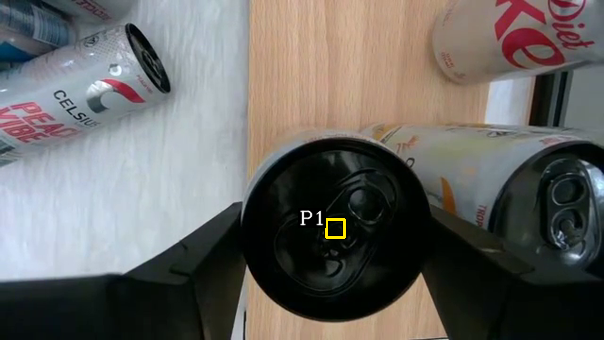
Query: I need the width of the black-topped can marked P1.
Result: 5.7 centimeters
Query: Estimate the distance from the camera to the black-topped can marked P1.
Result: 9.2 centimeters
